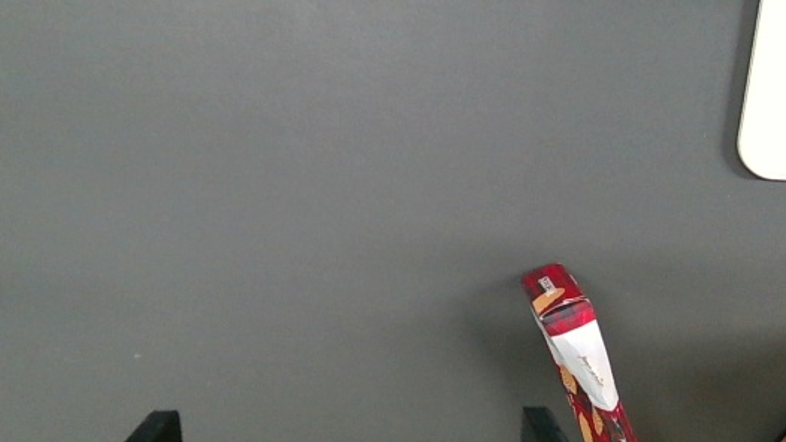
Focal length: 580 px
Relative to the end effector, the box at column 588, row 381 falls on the right.
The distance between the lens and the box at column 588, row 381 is 462 millimeters.
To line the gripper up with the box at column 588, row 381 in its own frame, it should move 172 millimeters right and 118 millimeters down.
